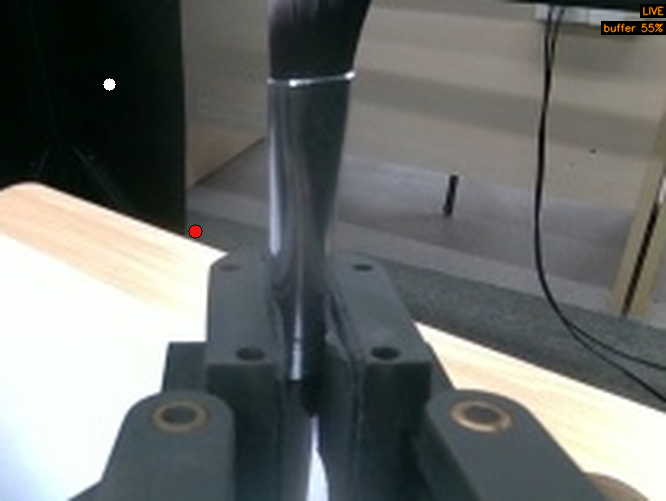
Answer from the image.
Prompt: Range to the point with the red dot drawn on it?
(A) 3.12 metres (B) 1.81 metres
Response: (B) 1.81 metres

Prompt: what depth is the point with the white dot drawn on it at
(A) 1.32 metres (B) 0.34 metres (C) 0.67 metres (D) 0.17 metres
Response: (A) 1.32 metres

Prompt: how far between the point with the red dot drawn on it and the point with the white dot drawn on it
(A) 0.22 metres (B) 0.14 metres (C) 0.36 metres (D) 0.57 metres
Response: (D) 0.57 metres

